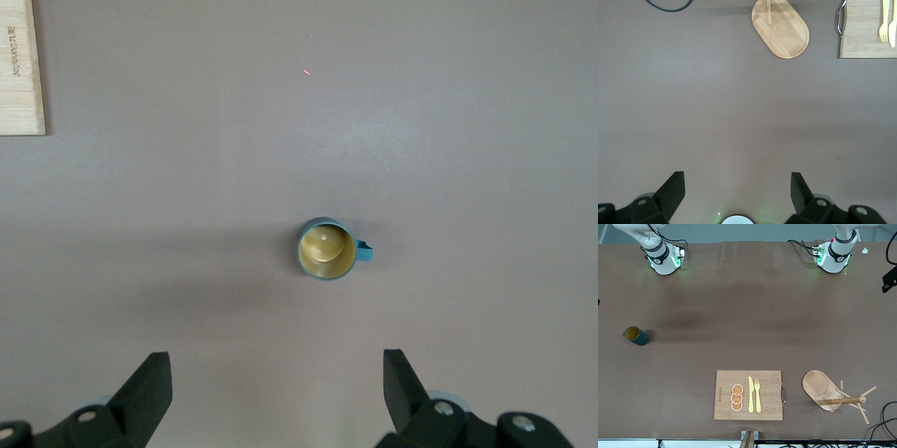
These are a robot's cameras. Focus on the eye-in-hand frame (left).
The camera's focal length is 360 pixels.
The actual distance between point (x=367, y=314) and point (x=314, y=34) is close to 45cm.
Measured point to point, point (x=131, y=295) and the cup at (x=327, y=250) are 34cm apart.
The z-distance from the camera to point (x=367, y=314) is 60cm.
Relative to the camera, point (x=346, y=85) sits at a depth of 55cm.
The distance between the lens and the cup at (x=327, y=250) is 58cm.
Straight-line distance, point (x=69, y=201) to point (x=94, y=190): 5cm.
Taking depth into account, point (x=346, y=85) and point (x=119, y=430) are 54cm apart.
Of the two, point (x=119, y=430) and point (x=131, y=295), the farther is point (x=131, y=295).
